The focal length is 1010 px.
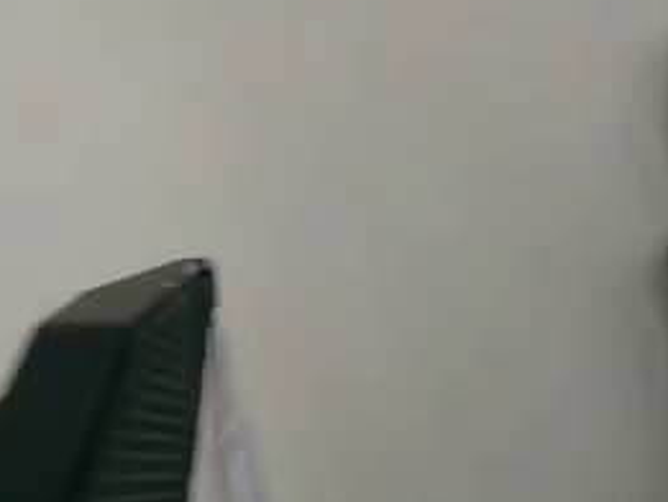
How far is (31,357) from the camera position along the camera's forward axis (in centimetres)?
7.7

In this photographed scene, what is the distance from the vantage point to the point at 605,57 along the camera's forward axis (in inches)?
8.84

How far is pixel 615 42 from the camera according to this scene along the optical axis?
0.742 feet

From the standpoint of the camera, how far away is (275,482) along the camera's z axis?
18.3 centimetres

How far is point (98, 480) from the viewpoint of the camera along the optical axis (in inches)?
2.69

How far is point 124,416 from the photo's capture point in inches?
2.91

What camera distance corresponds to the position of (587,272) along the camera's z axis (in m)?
0.201
